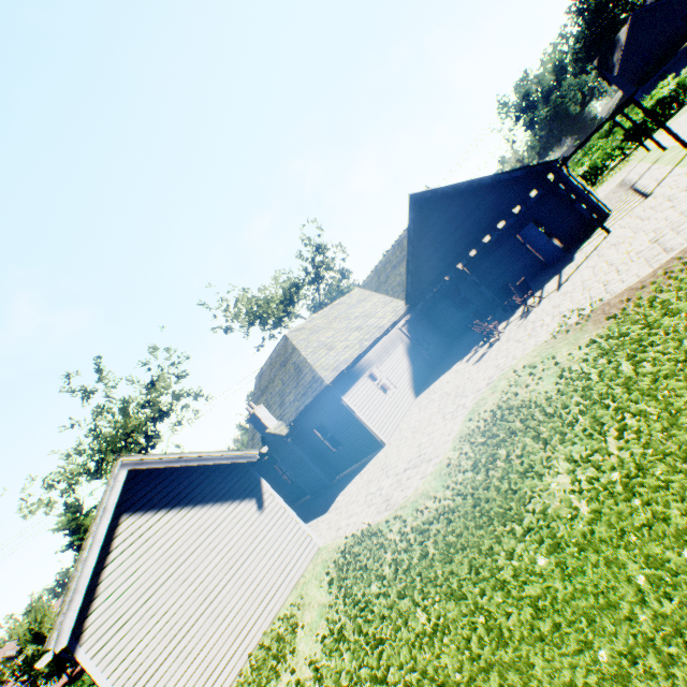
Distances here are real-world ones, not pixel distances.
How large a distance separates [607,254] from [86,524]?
4796 centimetres

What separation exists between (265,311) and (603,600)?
4410 cm

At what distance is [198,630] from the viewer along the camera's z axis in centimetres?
800

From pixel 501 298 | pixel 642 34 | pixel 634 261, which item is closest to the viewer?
pixel 634 261

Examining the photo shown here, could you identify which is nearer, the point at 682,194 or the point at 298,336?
the point at 682,194

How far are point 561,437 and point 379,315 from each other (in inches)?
633

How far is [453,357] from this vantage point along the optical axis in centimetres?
1755

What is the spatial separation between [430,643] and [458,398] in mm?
7874

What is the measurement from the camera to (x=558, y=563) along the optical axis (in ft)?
12.2

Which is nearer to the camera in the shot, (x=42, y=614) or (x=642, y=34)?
(x=42, y=614)

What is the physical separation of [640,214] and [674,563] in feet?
43.6

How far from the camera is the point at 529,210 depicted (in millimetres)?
16734

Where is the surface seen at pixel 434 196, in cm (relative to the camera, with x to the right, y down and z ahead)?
(493, -796, 1867)

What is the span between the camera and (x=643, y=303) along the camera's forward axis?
6898mm

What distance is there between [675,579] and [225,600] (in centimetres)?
924

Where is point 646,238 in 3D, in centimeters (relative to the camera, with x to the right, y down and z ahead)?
(844, -291, 956)

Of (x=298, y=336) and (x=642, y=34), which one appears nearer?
(x=298, y=336)

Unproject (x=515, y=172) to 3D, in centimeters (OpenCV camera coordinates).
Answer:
(804, -799, 1603)

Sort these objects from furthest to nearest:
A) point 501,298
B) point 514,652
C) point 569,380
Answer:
point 501,298 → point 569,380 → point 514,652

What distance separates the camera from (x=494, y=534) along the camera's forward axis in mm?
4961

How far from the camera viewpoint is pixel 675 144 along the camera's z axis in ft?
53.9

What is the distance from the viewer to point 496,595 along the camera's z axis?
409cm

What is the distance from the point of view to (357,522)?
966cm
